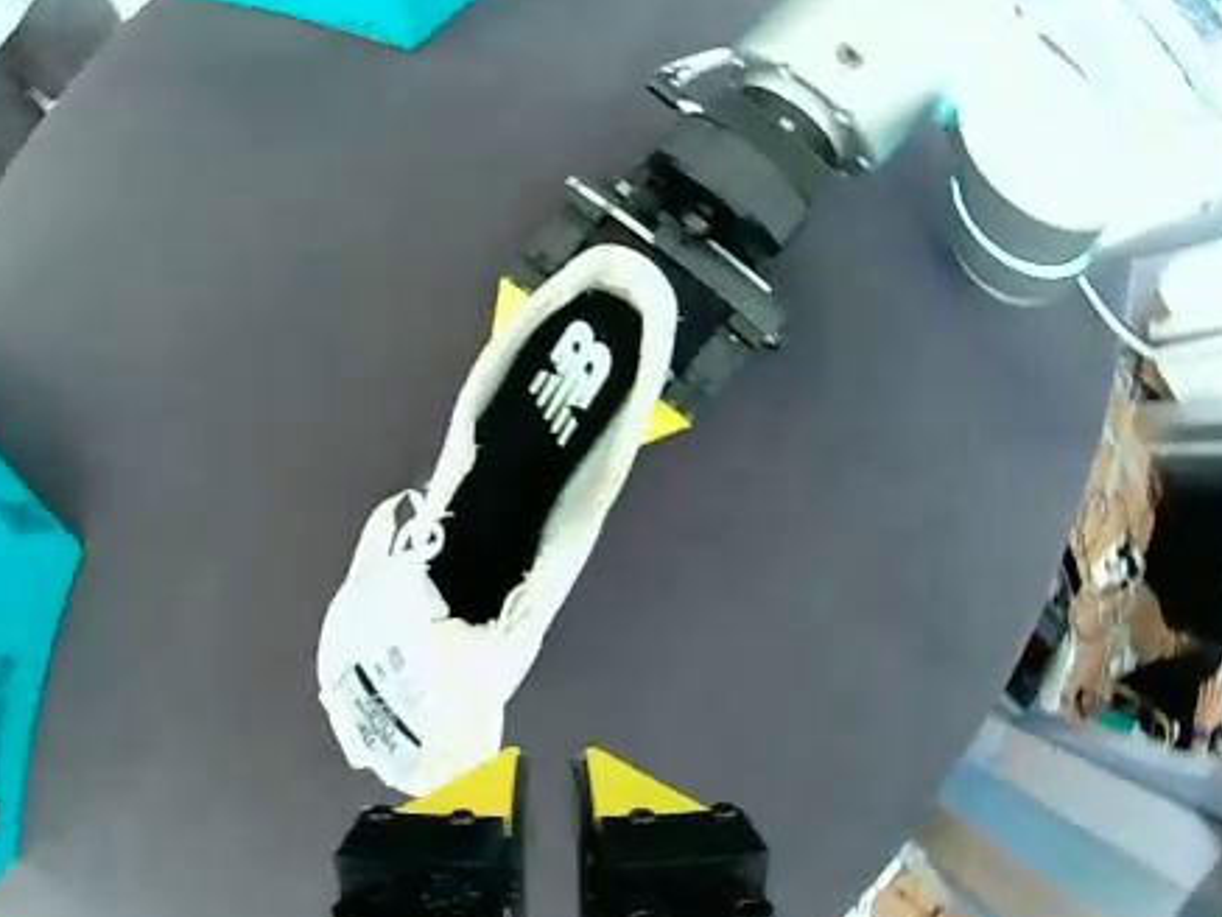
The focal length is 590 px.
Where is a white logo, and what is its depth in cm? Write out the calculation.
Location: (569, 387)
Edges: (545, 418), (594, 340)
Size in the image = √((594 − 545)² + (418 − 340)²) = 92 px
Actual size ≈ 4.8 cm
Distance = focal length × actual size / size in the image = 590 × 4.8 / 92 = 30.8 cm
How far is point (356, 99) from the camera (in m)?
0.31
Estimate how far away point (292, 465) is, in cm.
32.0
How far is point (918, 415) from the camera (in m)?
0.35
